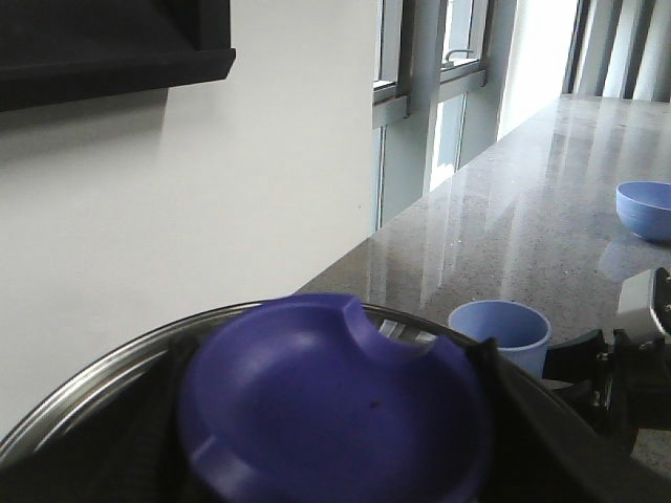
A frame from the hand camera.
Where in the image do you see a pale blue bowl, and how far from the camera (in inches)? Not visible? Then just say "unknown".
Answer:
<646, 208>, 31.8 in
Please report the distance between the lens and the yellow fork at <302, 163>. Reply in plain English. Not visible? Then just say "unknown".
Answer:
unknown
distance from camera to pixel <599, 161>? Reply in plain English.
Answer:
49.9 in.
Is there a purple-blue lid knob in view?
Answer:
Yes
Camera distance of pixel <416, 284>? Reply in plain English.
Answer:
27.9 in from the camera.
